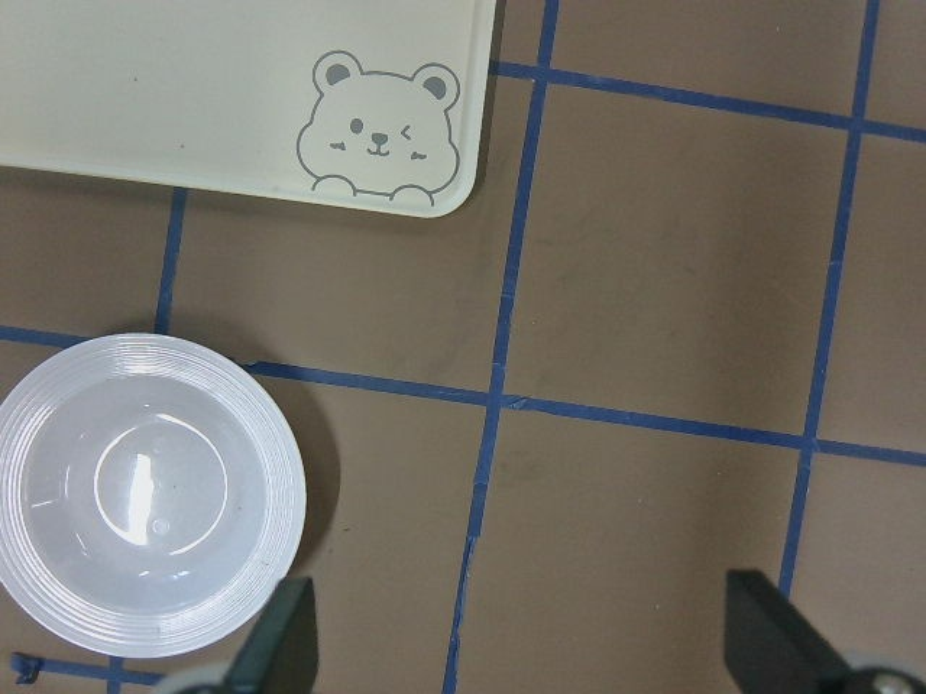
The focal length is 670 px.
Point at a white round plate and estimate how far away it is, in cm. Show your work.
Pixel: (152, 480)
Opposite edges: (152, 336), (152, 657)
Span in pixels = 657 − 336 = 321 px
Real span ≈ 22.6 cm
Distance = focal length × real span ÷ span in pixels = 670 × 22.6 ÷ 321 = 47.2 cm
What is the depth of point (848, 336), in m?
0.501
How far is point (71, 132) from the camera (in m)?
0.474
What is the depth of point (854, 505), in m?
0.506
